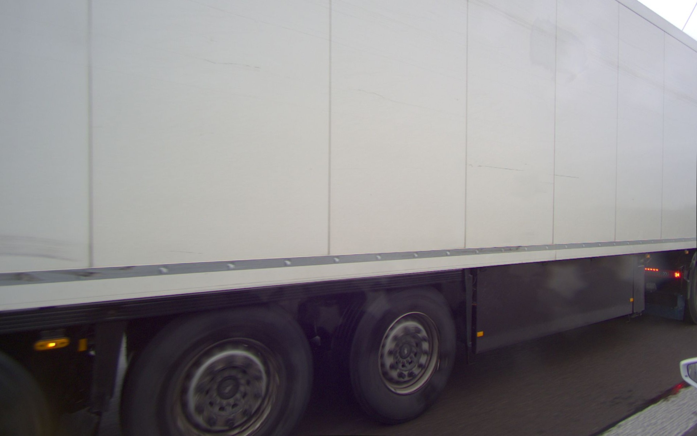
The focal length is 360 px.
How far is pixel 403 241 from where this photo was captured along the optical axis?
2440 millimetres

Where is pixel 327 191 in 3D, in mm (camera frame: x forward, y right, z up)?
(2218, -144, 172)

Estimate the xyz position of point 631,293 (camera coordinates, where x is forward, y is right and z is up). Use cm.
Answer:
(434, 341, -85)

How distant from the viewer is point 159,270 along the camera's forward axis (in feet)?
5.77

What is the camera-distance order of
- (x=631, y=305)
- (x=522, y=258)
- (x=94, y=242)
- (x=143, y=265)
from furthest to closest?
(x=631, y=305) → (x=522, y=258) → (x=143, y=265) → (x=94, y=242)

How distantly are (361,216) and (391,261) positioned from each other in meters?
0.39

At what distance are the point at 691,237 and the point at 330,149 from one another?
600cm

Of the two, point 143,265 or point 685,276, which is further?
point 685,276

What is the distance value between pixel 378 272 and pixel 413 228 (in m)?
0.41

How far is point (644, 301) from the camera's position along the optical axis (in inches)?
166

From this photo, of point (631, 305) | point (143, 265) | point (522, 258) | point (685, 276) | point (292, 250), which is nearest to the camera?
point (143, 265)

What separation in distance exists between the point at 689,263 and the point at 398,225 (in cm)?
554

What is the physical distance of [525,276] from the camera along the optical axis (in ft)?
11.2

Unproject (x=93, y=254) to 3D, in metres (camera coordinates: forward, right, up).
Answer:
(1.63, -1.17, -0.15)

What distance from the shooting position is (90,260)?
1.63m

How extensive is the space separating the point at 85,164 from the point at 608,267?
478cm

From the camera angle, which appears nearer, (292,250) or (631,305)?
(292,250)

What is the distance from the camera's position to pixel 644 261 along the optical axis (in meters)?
4.09

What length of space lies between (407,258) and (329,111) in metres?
1.09

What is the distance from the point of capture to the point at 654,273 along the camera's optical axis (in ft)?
15.4

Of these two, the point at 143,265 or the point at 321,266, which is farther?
the point at 321,266

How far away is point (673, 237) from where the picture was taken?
16.0ft

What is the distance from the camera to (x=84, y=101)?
1.61 m
